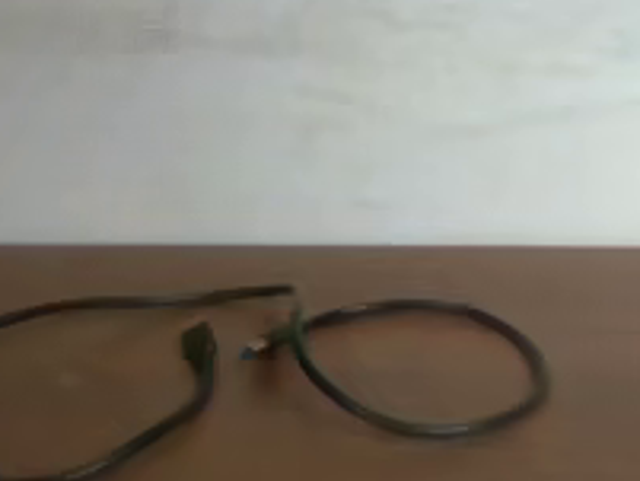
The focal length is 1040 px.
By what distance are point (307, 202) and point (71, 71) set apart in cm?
14.8

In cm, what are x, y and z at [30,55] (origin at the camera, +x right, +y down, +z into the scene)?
(-15.7, -10.0, 61.8)

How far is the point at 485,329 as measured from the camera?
526 millimetres

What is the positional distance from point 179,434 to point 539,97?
0.284 meters

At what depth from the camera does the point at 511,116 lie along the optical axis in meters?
0.597

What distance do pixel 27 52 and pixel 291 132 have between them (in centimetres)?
15.0

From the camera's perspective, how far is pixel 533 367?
484 mm

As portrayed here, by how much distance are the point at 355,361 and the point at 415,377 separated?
3.3cm

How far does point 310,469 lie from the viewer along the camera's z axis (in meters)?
0.420

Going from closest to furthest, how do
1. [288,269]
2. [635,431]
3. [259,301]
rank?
[635,431]
[259,301]
[288,269]

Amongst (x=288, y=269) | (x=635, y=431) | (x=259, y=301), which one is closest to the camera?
(x=635, y=431)

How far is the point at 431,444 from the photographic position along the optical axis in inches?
17.00

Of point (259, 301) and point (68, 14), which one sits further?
point (68, 14)

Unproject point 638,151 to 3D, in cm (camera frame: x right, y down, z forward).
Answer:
(18.6, -5.2, 59.4)

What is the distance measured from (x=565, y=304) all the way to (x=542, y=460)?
0.152m

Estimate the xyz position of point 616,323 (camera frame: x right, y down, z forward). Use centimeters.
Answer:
(15.4, 4.2, 52.2)

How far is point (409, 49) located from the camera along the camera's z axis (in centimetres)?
58.9

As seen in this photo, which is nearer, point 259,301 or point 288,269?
point 259,301

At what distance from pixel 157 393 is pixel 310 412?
7.3cm

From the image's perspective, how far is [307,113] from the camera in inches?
24.05

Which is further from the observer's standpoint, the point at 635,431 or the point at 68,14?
the point at 68,14

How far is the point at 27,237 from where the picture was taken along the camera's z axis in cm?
66.0

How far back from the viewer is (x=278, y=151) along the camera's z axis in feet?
2.037
